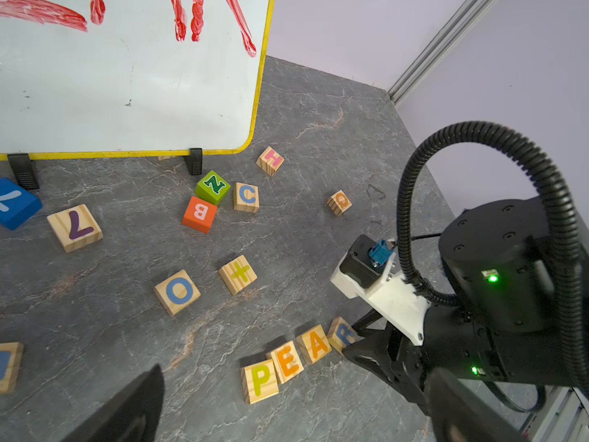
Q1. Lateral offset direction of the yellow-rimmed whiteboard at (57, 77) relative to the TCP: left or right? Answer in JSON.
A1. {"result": "left"}

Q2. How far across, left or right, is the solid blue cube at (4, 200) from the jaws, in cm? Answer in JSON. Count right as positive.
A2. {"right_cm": -23.4}

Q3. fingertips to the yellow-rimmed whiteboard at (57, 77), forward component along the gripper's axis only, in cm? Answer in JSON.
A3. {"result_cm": 19.1}

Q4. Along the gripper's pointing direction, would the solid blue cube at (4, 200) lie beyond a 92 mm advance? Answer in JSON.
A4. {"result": true}

